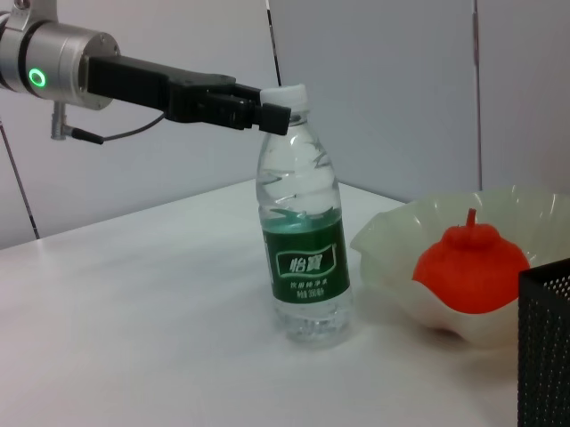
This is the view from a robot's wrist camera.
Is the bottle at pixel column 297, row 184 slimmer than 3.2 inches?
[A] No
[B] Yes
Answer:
B
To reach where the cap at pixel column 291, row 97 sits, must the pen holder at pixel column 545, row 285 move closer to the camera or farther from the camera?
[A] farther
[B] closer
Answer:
A
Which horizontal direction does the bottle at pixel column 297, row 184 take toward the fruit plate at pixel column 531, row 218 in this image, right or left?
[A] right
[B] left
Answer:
A
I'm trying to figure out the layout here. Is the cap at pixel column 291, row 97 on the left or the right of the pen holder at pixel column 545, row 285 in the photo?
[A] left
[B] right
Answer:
A
